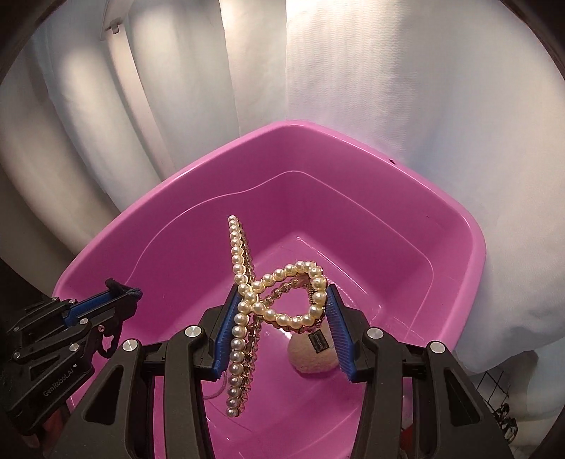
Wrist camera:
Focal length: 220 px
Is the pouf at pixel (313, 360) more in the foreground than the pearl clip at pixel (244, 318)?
no
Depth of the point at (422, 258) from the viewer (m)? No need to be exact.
0.18 m or so.
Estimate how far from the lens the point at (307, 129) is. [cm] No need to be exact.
Somewhere near 21 cm.
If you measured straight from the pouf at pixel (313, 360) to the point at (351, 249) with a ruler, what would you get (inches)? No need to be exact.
It comes to 6 in.
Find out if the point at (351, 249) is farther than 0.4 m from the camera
no
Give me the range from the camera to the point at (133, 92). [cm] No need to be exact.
The camera is 20 cm from the point at (133, 92).
